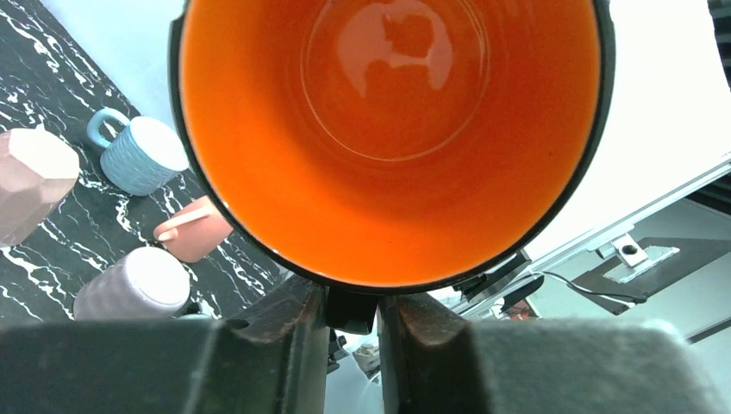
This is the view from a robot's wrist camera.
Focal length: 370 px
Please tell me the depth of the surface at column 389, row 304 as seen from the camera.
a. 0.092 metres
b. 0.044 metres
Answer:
a. 0.092 metres
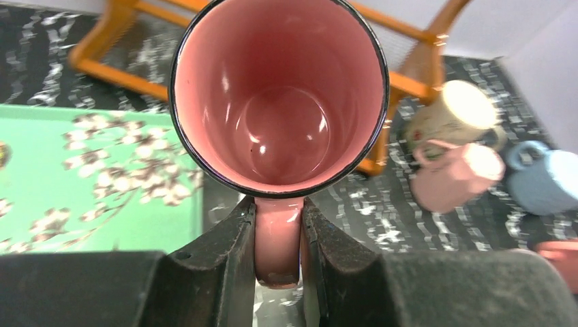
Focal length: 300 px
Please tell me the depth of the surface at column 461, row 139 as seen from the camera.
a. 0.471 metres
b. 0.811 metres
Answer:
a. 0.471 metres
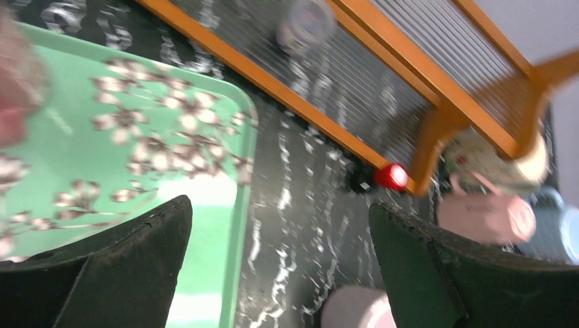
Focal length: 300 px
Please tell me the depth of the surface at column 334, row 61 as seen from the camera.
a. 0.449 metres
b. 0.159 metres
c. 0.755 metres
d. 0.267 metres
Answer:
a. 0.449 metres
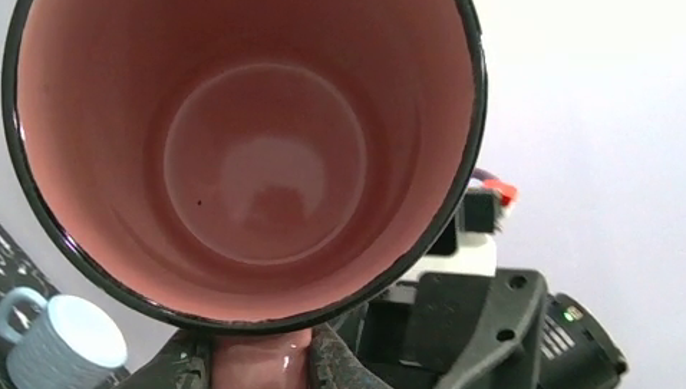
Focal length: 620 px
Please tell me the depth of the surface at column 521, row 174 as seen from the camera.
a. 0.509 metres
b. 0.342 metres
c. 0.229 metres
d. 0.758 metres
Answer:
d. 0.758 metres
